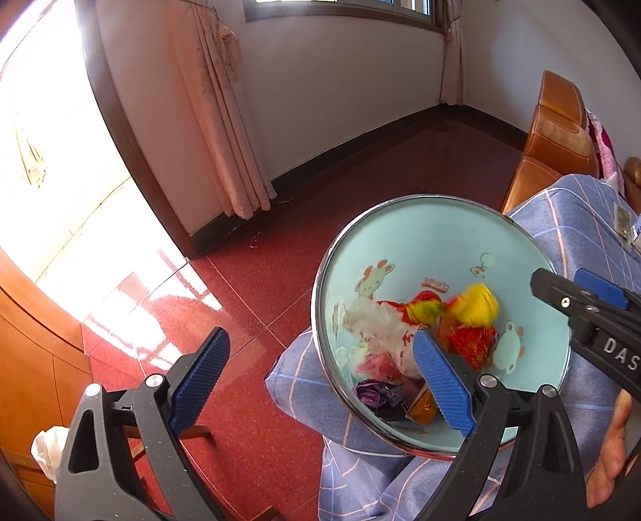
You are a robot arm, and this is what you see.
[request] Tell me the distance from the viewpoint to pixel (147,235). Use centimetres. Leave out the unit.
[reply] 113.9
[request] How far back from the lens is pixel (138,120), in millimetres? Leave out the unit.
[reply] 521
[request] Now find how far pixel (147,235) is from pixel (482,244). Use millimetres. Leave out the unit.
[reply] 1478
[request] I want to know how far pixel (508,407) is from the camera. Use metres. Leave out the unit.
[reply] 0.050
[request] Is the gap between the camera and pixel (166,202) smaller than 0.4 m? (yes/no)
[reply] no
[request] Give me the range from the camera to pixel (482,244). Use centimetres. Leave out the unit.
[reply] 22.3
